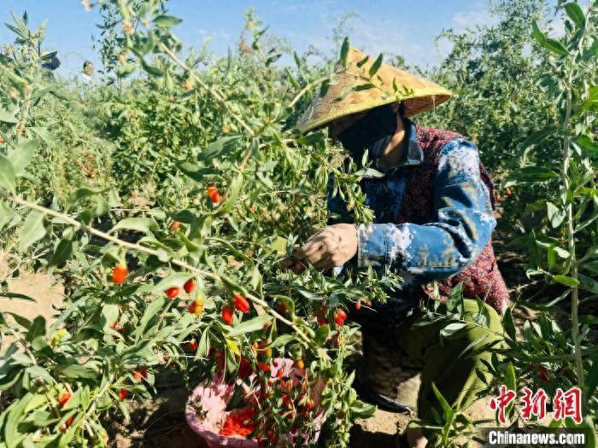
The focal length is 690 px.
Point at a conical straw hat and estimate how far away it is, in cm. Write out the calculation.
Location: (372, 96)
Edge pixels: (313, 101), (448, 90)
Size in the image = sqrt((448 - 313)^2 + (101 - 90)^2) = 135 px
Real size: about 36.1 cm
Distance from the camera = focal length * real size / size in the image = 690 * 36.1 / 135 = 184.5 cm
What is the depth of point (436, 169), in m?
1.89
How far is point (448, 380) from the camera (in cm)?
172.2
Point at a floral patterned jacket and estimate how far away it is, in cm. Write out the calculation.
Location: (430, 223)
Edge pixels: (419, 125), (441, 296)
Size in the image = sqrt((441 - 419)^2 + (296 - 125)^2) = 172 px
Real size: about 45.8 cm
Distance from the camera = focal length * real size / size in the image = 690 * 45.8 / 172 = 183.7 cm
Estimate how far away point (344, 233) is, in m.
1.66
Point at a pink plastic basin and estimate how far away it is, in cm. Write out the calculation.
Location: (219, 413)
Edge pixels: (188, 421), (321, 384)
Size in the image = sqrt((321 - 188)^2 + (421 - 384)^2) = 138 px
Real size: about 35.1 cm
Distance from the camera = focal length * real size / size in the image = 690 * 35.1 / 138 = 175.5 cm
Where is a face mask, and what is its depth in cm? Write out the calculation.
Location: (370, 133)
Edge pixels: (348, 151), (395, 113)
Size in the image = sqrt((395 - 348)^2 + (151 - 113)^2) = 60 px
Real size: about 16.6 cm
Distance from the camera = focal length * real size / size in the image = 690 * 16.6 / 60 = 190.9 cm
